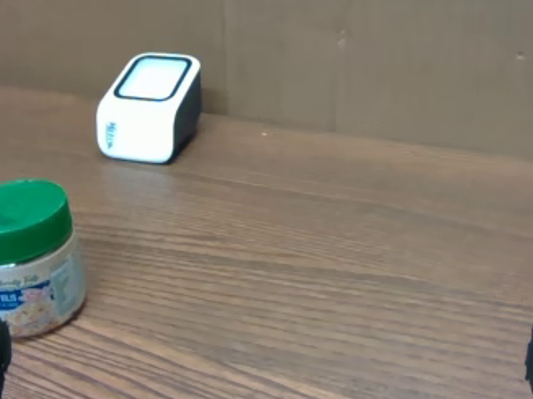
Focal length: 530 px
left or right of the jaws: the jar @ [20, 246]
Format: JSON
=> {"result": "left"}
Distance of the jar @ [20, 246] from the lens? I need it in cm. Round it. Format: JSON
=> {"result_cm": 31}
